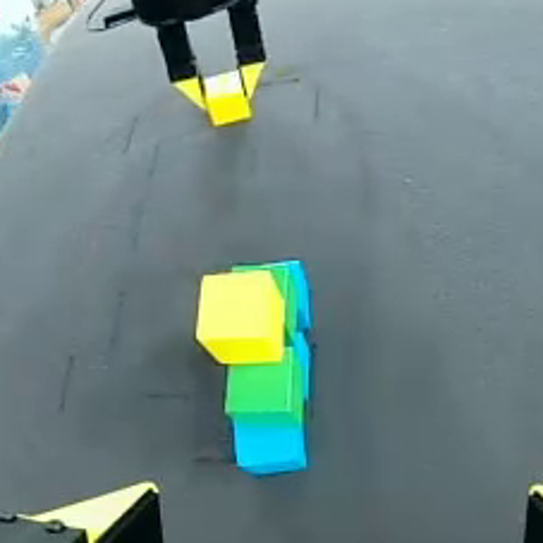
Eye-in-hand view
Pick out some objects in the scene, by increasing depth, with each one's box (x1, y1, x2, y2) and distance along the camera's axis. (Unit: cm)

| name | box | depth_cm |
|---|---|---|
| green cube | [225, 347, 304, 426] | 21.8 |
| blue cube | [232, 419, 306, 476] | 23.5 |
| green cube | [232, 263, 299, 342] | 24.5 |

